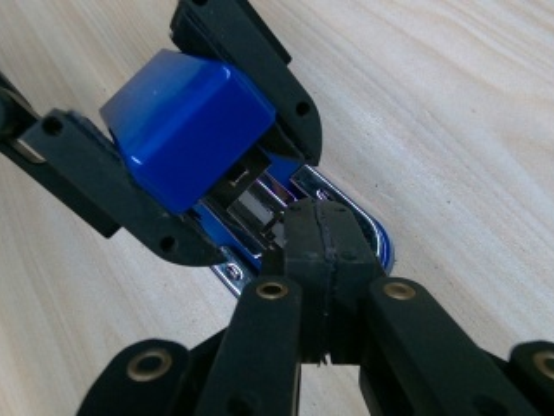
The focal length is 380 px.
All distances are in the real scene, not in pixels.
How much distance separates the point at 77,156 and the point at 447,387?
0.207ft

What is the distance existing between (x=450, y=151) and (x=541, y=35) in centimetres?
6.6

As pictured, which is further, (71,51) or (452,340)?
(71,51)

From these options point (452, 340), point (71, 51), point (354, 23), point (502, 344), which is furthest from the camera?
point (71, 51)

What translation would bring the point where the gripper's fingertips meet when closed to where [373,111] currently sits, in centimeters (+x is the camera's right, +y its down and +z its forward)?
(3.1, -4.8, 5.0)

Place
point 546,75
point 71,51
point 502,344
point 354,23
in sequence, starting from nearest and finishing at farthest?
point 502,344
point 546,75
point 354,23
point 71,51

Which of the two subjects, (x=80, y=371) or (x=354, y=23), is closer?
(x=80, y=371)

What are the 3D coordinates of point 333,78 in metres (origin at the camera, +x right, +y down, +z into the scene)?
(0.026, -0.059, 0.172)

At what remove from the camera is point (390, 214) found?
0.483 feet

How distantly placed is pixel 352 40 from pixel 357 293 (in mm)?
147

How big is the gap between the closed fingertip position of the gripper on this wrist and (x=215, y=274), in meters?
0.058

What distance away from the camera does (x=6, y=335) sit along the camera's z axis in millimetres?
167

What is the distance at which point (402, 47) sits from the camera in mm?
169

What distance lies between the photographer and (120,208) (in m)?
0.067

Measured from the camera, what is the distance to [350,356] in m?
0.067

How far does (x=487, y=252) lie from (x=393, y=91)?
0.253 ft

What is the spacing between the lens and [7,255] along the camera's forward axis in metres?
0.180

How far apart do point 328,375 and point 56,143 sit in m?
0.114

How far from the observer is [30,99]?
0.210 meters

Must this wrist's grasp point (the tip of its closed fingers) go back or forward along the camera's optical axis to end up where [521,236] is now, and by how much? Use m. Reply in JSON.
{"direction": "forward", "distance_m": 0.022}

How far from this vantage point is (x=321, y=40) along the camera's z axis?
180 mm

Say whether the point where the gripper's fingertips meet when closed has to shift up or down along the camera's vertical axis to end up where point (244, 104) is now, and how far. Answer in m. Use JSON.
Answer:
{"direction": "up", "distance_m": 0.023}

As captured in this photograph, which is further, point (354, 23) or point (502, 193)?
point (354, 23)

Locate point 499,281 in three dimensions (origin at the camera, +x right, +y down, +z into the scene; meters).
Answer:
(0.079, 0.026, 0.131)

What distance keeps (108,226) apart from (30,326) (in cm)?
12.9

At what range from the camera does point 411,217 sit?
0.475ft

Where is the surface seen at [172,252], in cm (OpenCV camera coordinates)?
(-2.1, 0.9, 7.5)
